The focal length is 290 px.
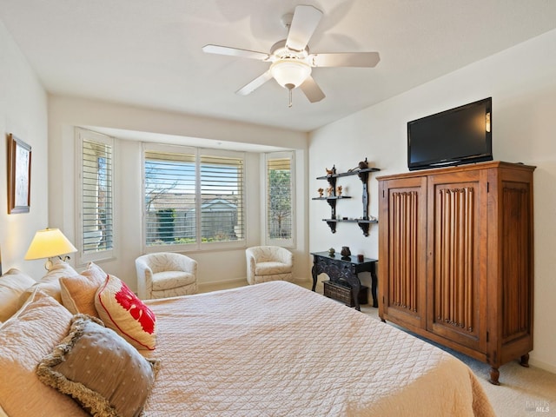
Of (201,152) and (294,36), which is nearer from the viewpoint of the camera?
(294,36)

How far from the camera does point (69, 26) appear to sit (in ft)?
7.15

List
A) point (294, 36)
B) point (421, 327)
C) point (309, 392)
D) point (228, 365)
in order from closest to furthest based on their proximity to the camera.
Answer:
point (309, 392) → point (228, 365) → point (294, 36) → point (421, 327)

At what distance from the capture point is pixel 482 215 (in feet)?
7.47

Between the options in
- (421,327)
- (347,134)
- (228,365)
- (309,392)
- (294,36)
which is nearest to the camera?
(309,392)

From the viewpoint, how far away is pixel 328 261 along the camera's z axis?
163 inches

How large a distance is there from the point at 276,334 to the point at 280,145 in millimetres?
3751

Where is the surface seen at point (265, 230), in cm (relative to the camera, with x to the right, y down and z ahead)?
(-23, 41, 543)

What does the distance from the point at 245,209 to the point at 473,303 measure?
3.80 metres

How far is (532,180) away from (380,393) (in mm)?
2392

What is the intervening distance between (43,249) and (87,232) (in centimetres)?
159

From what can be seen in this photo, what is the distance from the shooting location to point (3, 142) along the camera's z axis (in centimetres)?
209

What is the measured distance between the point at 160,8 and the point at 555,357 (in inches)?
157

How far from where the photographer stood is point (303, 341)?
165 cm

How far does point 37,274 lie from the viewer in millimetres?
2920

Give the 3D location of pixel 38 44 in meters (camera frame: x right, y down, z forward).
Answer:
(-1.99, -1.36, 2.42)

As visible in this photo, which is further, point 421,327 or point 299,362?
point 421,327

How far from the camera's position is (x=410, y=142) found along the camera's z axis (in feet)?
10.2

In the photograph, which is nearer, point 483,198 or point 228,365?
point 228,365

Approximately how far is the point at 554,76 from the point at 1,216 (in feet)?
14.3

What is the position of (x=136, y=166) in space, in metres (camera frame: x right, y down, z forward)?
(-2.20, -0.66, 4.55)

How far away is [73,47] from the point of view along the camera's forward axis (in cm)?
246

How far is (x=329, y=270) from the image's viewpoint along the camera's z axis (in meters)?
4.14
